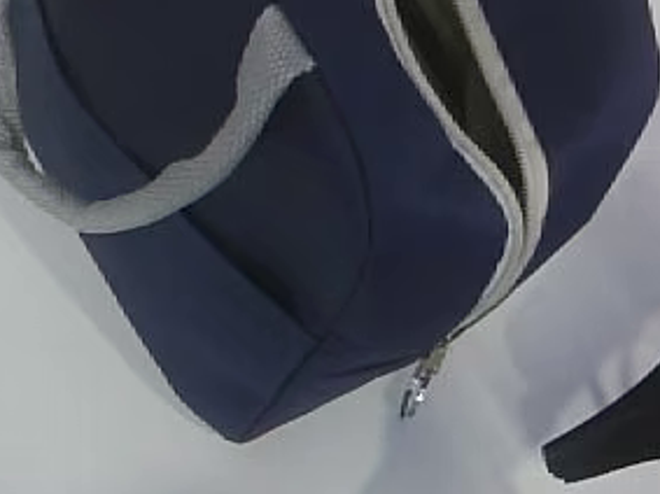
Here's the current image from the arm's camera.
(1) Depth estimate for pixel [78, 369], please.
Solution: 469 millimeters
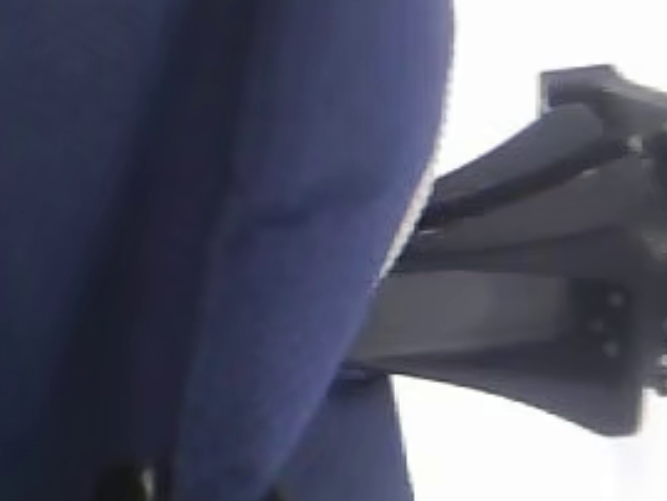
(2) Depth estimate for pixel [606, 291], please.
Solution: 241 millimeters
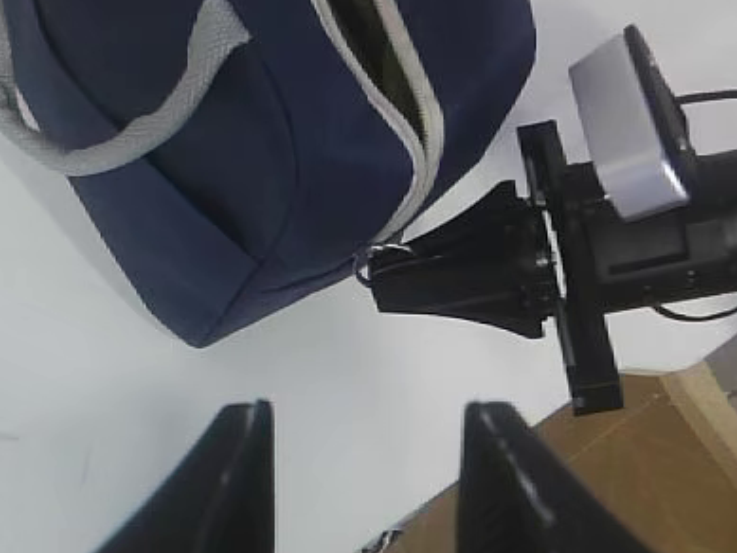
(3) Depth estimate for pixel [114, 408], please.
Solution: 451 millimeters
